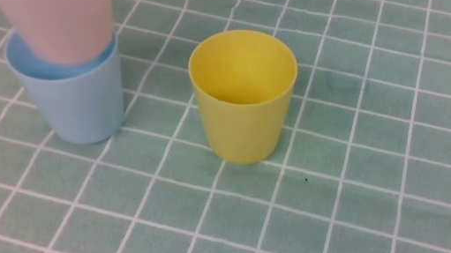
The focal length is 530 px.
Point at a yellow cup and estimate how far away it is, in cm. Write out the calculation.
Pixel: (244, 94)
Edges: (243, 30), (243, 164)
Apparent span = 164 − 30 = 134 px
Physical span ≈ 10.5 cm
Distance from the camera = focal length × physical span ÷ apparent span = 530 × 10.5 ÷ 134 = 41.5 cm
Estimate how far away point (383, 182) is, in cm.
43.4
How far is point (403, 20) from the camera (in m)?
0.554
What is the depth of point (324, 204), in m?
0.418
